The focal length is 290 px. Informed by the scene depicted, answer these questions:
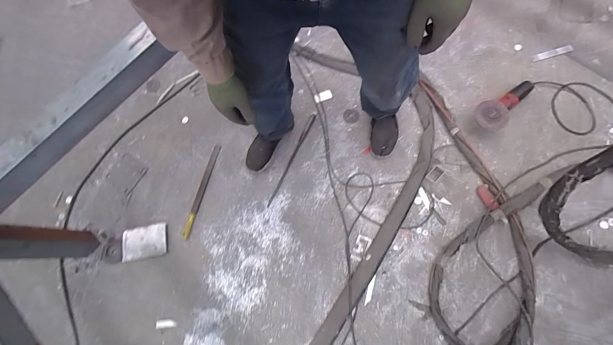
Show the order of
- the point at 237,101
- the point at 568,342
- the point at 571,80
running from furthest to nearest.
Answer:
the point at 571,80 → the point at 568,342 → the point at 237,101

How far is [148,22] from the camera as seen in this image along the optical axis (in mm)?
452

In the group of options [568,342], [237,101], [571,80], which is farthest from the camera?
[571,80]

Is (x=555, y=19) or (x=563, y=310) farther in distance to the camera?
(x=555, y=19)

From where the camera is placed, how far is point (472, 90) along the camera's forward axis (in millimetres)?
1171

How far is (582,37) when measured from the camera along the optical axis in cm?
117.0

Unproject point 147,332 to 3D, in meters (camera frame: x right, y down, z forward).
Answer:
(-0.577, 0.578, 1.046)

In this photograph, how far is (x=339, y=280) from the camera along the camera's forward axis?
1028 millimetres

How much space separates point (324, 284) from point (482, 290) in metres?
0.537

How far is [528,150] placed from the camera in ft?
3.570

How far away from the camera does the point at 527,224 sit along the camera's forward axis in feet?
3.340

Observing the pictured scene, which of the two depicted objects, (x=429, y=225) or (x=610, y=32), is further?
(x=610, y=32)

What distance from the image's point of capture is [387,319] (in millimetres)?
985

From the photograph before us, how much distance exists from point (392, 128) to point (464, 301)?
653 mm

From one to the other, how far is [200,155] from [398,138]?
0.812 metres

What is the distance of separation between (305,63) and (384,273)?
0.918 m

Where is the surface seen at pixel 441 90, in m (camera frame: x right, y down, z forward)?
(0.556, -0.337, 1.186)

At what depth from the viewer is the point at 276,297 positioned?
3.384ft

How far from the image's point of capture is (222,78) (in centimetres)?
55.0

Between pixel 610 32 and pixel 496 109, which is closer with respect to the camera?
pixel 496 109

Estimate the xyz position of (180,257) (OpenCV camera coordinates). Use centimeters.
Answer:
(-48.1, 32.3, 110.3)

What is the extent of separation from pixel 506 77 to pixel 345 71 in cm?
65.5

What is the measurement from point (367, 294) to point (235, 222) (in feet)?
1.810
